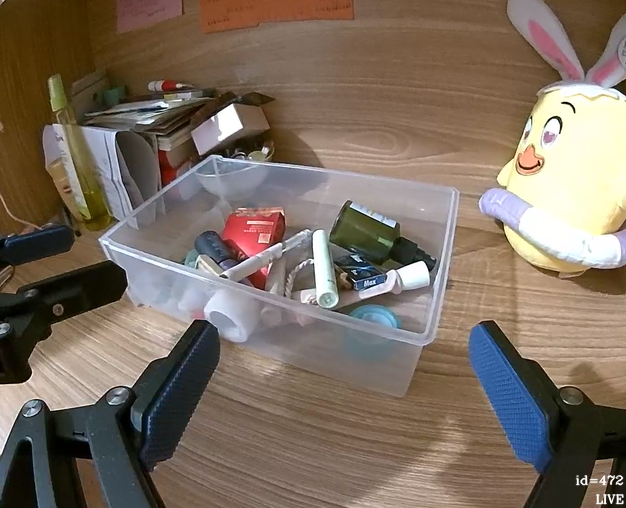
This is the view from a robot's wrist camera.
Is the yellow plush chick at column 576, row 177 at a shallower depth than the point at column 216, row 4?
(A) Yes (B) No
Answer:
A
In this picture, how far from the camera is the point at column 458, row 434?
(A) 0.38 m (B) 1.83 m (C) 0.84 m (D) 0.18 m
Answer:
D
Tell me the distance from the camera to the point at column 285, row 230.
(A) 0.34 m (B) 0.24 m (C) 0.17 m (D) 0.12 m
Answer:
A
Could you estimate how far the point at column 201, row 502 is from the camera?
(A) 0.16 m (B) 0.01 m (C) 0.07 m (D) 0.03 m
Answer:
A
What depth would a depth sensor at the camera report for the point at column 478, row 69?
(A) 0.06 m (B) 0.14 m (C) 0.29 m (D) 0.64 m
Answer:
C
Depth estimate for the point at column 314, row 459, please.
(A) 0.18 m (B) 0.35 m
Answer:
A
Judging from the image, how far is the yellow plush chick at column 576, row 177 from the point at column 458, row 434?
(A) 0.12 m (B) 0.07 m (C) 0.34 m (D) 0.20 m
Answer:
D
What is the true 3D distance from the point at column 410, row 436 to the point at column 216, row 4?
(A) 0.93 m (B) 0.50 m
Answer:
B
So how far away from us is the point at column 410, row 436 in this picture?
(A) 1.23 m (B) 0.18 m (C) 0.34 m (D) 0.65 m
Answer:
B
